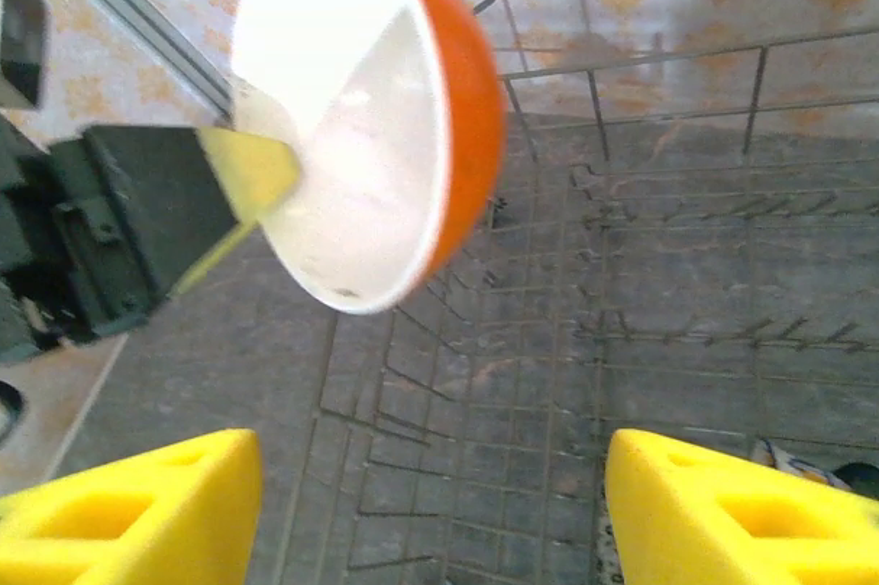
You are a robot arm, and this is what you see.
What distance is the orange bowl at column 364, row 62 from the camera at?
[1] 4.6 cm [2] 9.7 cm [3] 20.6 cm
3
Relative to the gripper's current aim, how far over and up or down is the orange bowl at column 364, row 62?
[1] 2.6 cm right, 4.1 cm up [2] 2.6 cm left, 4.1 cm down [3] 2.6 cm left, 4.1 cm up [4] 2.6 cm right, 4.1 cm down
3
